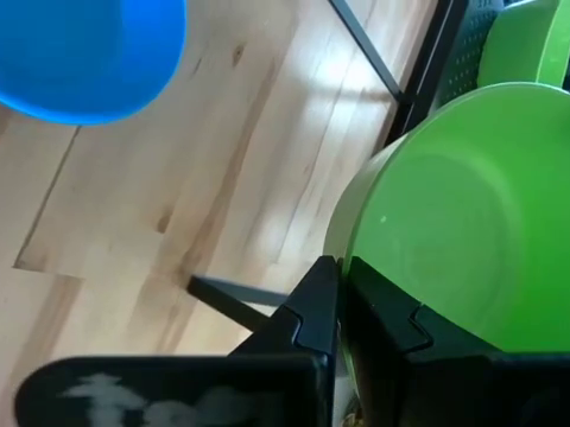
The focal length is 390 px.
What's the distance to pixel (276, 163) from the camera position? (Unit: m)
I'd estimate 0.38 m.

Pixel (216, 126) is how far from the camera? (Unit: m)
Looks like 0.32 m.

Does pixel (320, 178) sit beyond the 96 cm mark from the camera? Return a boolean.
False

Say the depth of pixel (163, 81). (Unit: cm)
Estimated at 22 cm.

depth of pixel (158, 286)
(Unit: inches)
Around 12 in.

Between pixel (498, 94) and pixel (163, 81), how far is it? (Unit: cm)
Somewhere around 18 cm.

